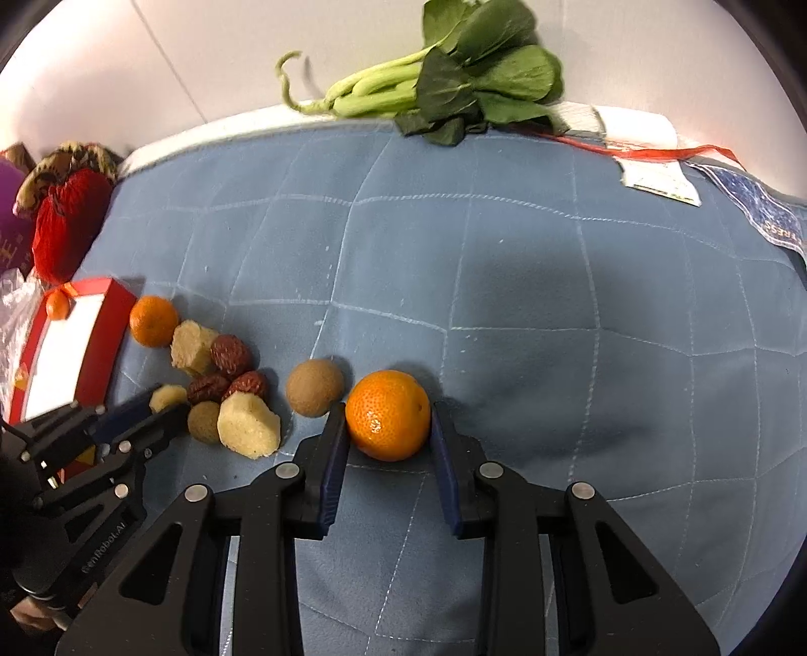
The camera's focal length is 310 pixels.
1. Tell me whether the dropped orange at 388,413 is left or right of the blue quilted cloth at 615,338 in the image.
left
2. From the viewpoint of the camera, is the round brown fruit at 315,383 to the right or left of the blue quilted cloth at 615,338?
left
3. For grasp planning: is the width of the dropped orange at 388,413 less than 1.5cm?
No.
